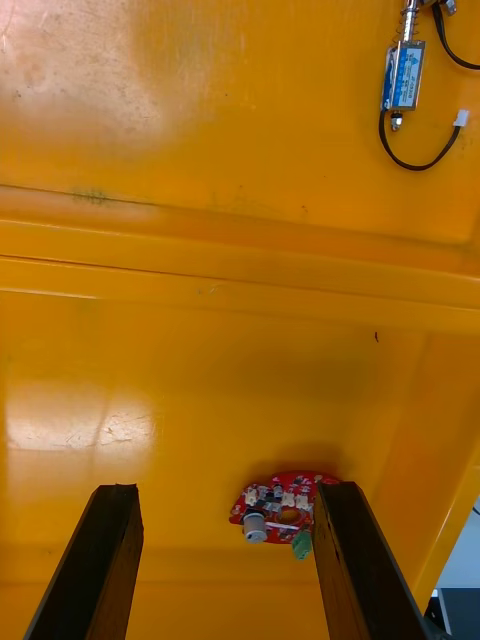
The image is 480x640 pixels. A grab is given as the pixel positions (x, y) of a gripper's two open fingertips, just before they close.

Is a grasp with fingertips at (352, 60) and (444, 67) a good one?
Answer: Yes

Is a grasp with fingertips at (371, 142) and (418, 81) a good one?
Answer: No

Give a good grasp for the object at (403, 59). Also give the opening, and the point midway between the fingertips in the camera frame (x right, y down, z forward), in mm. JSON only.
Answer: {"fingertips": [[361, 118], [427, 107]], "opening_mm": 37, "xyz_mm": [87, -105, 207]}

